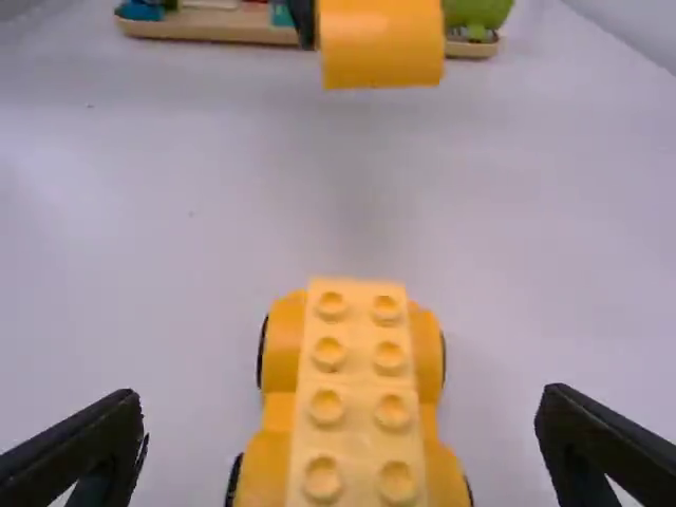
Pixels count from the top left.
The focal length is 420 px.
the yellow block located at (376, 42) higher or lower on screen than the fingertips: Higher.
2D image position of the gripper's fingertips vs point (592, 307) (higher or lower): Lower.
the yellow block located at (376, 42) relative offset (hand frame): Right by 0.9 cm, up by 7.6 cm, forward by 5.1 cm.
